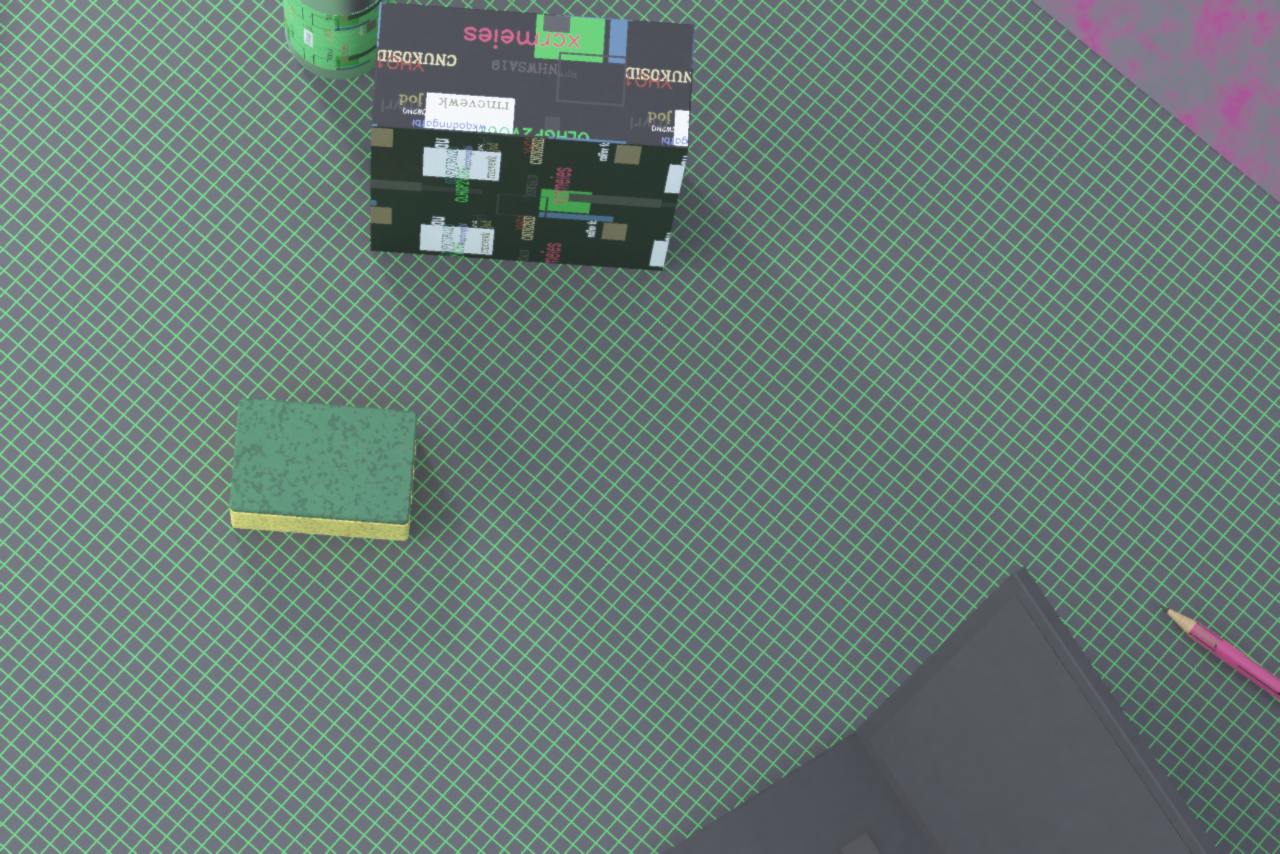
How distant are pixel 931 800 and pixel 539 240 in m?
0.361

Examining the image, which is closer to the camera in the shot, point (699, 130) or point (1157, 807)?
point (1157, 807)

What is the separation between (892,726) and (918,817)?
0.177ft

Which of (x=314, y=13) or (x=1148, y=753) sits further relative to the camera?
(x=314, y=13)

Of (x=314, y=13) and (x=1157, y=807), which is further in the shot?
(x=314, y=13)

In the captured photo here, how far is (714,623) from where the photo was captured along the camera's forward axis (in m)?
2.320

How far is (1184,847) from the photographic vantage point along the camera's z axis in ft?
6.847

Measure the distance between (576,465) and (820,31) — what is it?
0.925 ft

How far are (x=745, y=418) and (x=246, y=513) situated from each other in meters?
0.273

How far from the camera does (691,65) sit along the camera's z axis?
2.187 meters

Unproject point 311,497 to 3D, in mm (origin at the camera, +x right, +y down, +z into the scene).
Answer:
(-171, 37, 2283)

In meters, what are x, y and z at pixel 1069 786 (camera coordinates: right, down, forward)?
(0.210, 0.176, 2.147)

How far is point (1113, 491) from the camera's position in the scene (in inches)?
92.61

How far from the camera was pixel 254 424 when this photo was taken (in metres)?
2.292

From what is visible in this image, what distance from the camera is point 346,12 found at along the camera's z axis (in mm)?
2292

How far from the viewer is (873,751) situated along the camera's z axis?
2289 millimetres

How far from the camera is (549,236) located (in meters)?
2.322
